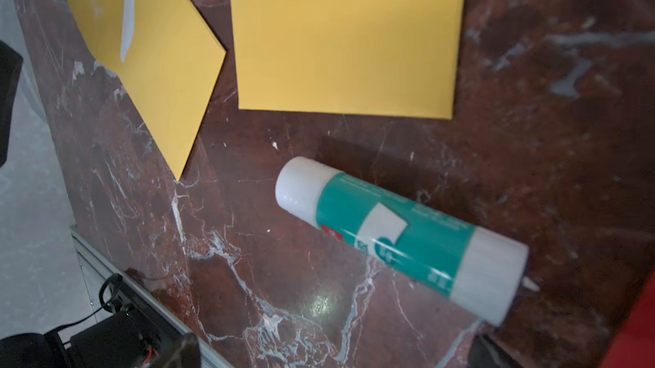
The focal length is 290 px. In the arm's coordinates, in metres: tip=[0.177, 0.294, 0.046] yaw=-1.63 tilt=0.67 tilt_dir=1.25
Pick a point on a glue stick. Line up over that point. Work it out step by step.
Glue stick: pixel (400, 238)
Going straight down, the gripper lands at: (388, 284)
Offset right in the picture ~ 0.013 m
Offset up in the picture ~ 0.035 m
Picture right, in the arm's axes = (cos(yaw), sin(yaw)) = (cos(-1.63), sin(-1.63)) = (-0.059, -0.998)
Picture up, in the arm's axes = (-sin(yaw), cos(yaw)) = (0.998, -0.059)
Move = offset right * picture right + offset up * picture up = 0.013 * (-0.059, -0.998) + 0.035 * (0.998, -0.059) = (0.034, -0.015) m
Target = tip + move = (0.177, 0.294) + (0.034, -0.015) = (0.211, 0.279) m
Length of the move = sqrt(0.034**2 + (-0.015)**2) = 0.037 m
Lined up before moving (within 0.02 m)? 0.037 >= 0.02, so no
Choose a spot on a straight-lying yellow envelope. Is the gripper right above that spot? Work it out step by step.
Straight-lying yellow envelope: pixel (344, 15)
Going straight down, the gripper lands at: (388, 284)
Offset right in the picture ~ -0.025 m
Offset up in the picture ~ 0.101 m
Picture right, in the arm's axes = (cos(yaw), sin(yaw)) = (cos(-1.63), sin(-1.63)) = (-0.059, -0.998)
Picture up, in the arm's axes = (-sin(yaw), cos(yaw)) = (0.998, -0.059)
Move = offset right * picture right + offset up * picture up = -0.025 * (-0.059, -0.998) + 0.101 * (0.998, -0.059) = (0.102, 0.019) m
Target = tip + move = (0.177, 0.294) + (0.102, 0.019) = (0.279, 0.313) m
Length of the move = sqrt(0.102**2 + 0.019**2) = 0.104 m
Lined up (within 0.02 m)? 0.104 >= 0.02, so no
